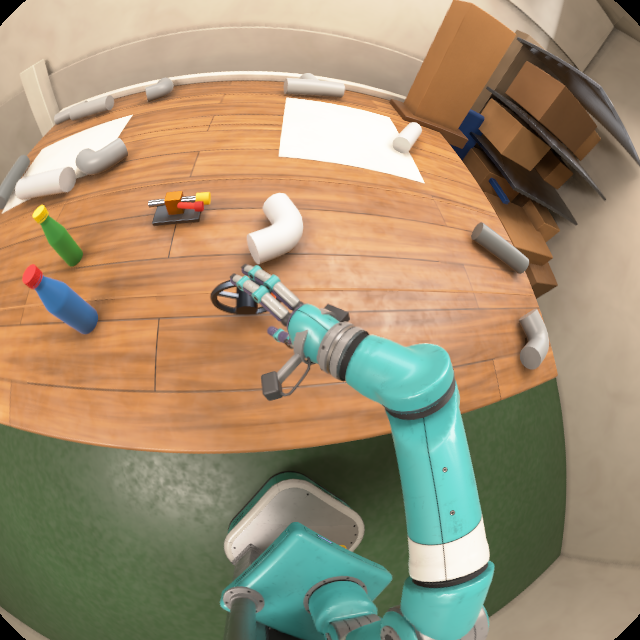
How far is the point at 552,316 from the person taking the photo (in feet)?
5.409

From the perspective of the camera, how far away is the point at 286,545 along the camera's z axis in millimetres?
393

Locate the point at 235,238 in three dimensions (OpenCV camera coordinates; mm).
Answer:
(-186, -179, 537)

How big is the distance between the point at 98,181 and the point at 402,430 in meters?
0.981

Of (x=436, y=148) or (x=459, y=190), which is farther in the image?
(x=436, y=148)

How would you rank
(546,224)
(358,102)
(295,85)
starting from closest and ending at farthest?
1. (295,85)
2. (358,102)
3. (546,224)

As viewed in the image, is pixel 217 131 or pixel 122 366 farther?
pixel 217 131

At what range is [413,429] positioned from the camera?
198mm

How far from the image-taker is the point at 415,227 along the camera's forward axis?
0.672 m

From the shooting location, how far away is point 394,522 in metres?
1.005

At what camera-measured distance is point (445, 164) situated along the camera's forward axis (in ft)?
2.943

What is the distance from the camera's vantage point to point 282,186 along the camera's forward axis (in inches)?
24.70

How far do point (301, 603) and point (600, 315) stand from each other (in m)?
2.426

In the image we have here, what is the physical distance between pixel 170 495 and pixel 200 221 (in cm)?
114.3

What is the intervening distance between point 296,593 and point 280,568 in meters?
0.084

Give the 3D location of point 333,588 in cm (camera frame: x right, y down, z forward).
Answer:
(2.8, 55.4, 33.6)

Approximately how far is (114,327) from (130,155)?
0.629 metres

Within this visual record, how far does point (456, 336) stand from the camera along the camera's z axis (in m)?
0.563

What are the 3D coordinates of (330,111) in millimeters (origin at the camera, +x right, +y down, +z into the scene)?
(45, -892, 873)

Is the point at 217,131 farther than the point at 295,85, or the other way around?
the point at 295,85

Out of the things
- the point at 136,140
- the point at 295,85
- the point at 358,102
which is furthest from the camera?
the point at 358,102

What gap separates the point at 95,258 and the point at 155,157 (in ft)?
1.297

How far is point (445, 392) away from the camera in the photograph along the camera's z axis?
0.641 feet
